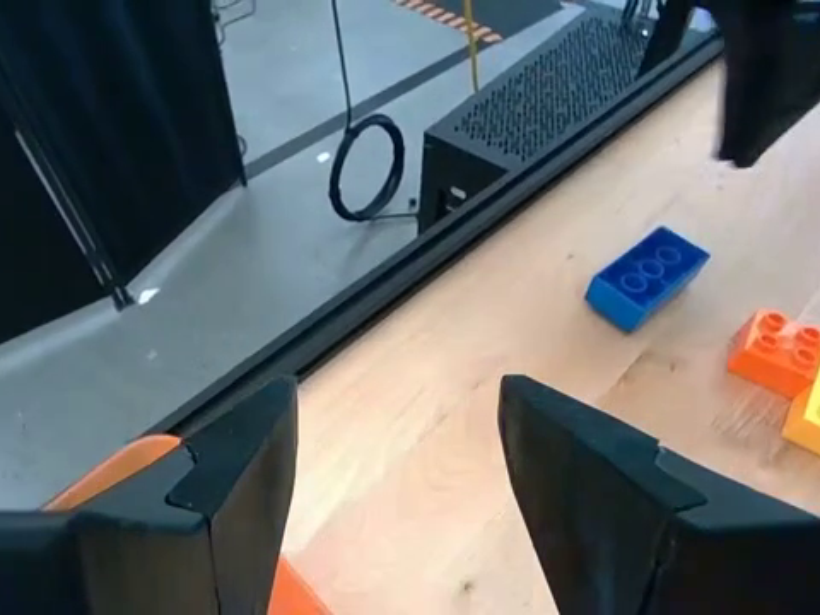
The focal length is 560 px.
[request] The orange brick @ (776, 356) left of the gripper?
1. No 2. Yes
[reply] 1. No
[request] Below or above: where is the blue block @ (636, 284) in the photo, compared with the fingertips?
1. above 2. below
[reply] 1. above
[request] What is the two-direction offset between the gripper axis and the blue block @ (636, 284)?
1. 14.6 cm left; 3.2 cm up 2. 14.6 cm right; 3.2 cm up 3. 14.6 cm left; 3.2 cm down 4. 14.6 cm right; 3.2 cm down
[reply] 4. 14.6 cm right; 3.2 cm down
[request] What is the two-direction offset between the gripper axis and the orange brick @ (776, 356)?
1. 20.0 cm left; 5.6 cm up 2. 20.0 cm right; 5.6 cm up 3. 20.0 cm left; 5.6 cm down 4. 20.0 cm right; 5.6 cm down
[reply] 4. 20.0 cm right; 5.6 cm down
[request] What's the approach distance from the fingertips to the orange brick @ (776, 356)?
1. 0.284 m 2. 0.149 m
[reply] 2. 0.149 m
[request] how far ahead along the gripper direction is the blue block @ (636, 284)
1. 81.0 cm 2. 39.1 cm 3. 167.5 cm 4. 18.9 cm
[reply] 4. 18.9 cm
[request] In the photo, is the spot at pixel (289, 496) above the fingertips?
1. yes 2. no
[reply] 2. no
